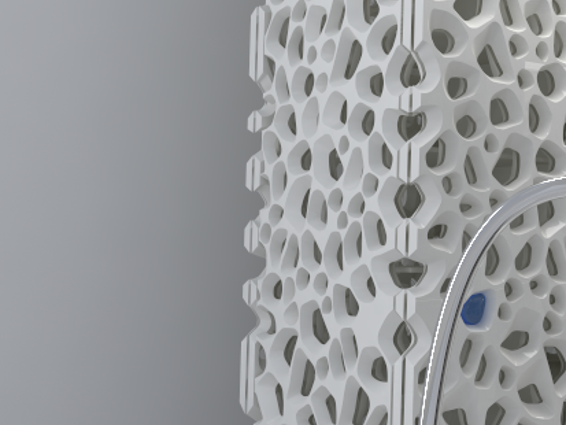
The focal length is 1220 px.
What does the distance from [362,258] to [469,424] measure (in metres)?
0.77

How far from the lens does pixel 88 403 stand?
6238mm

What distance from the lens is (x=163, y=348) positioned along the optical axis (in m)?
6.47

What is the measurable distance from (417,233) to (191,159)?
232 cm

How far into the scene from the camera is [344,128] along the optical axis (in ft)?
16.2

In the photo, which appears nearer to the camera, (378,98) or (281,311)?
(378,98)

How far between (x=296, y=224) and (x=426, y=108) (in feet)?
3.03

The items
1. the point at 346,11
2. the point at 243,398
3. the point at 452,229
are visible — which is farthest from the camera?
the point at 243,398

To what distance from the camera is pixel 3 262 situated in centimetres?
601

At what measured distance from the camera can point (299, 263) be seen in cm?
517

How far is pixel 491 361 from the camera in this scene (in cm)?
474

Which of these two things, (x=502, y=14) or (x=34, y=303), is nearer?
(x=502, y=14)

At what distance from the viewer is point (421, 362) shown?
4.51 m

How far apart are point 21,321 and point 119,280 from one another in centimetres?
56

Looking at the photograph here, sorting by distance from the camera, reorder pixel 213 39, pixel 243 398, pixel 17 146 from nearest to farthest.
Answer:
pixel 243 398 → pixel 17 146 → pixel 213 39

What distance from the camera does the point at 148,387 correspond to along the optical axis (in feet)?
21.1

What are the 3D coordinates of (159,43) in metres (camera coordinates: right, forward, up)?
(-0.65, 6.48, 0.89)

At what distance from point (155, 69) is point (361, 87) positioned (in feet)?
6.18

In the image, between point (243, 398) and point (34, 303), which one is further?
point (34, 303)

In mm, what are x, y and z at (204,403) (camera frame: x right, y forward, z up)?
(-422, 6601, -1037)

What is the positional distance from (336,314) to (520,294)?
0.75 m

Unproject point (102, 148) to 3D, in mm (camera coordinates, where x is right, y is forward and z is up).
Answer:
(-926, 6299, 326)

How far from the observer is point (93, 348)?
246 inches
